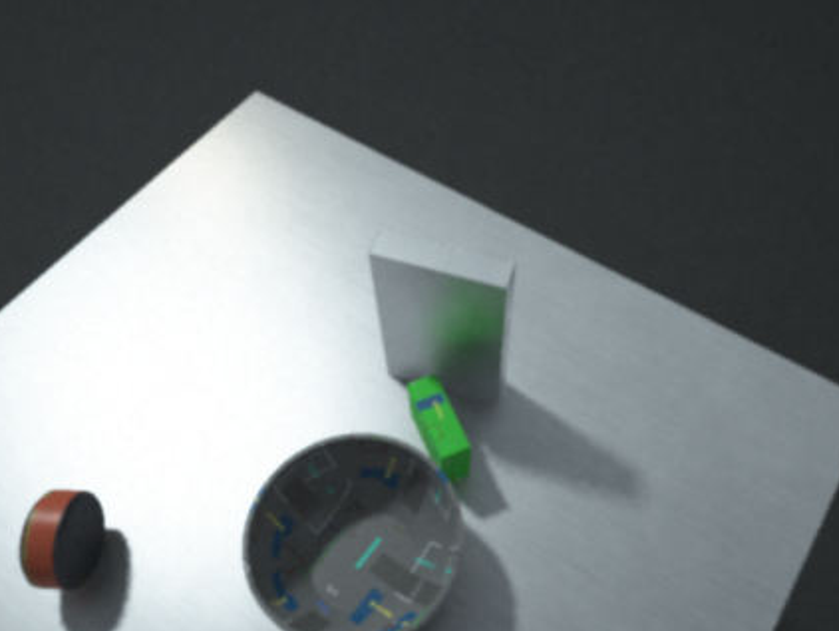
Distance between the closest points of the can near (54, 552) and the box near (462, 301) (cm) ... 29.1 cm
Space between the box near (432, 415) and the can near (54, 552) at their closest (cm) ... 29.3 cm
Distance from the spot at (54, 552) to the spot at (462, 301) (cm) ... 39.3 cm
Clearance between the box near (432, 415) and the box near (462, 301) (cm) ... 1.8 cm
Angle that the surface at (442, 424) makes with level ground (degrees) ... 0 degrees
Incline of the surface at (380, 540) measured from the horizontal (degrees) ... 0 degrees
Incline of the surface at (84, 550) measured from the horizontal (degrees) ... 90 degrees
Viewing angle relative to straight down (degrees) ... 34 degrees
